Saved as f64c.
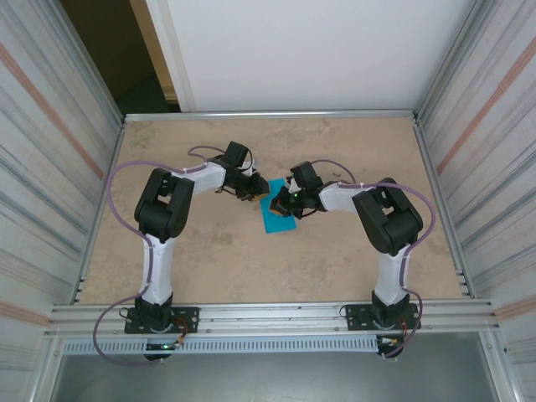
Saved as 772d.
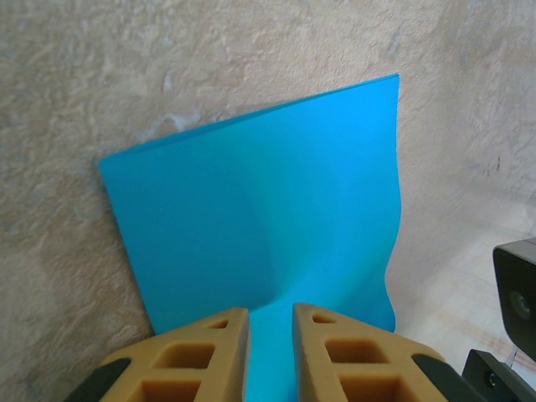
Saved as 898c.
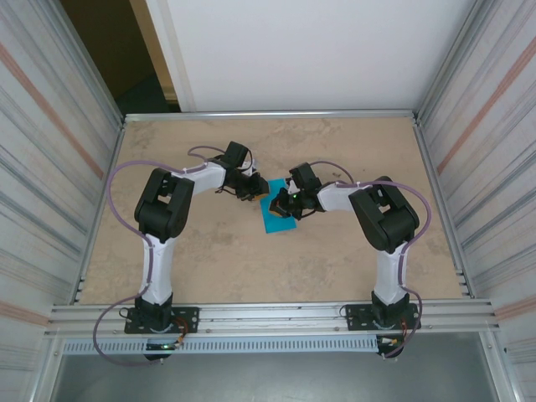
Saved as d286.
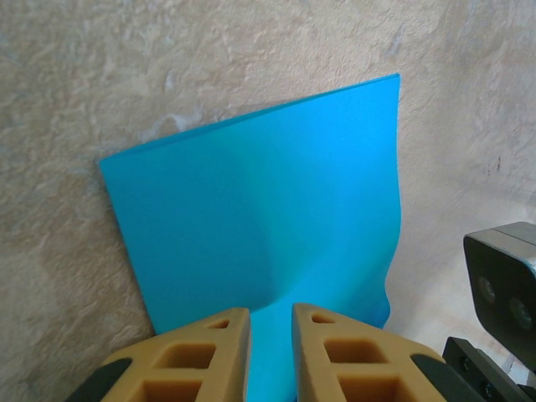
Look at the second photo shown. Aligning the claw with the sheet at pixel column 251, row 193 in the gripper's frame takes 0.2in to the left and 1.5in up.
